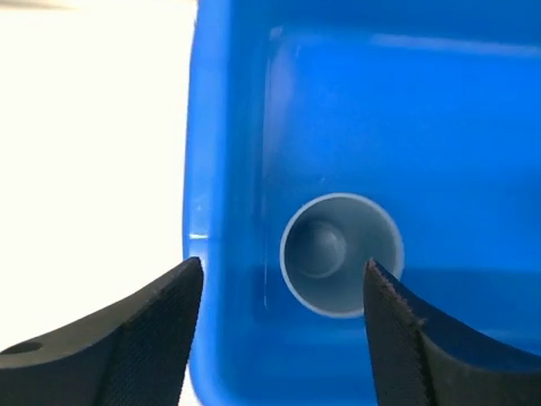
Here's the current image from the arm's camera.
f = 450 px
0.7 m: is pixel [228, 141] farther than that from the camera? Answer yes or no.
No
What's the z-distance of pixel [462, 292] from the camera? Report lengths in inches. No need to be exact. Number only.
18
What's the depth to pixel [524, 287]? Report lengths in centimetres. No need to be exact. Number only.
45
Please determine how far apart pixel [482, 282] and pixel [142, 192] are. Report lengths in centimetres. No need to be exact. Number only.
36
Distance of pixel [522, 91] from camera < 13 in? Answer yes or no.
No
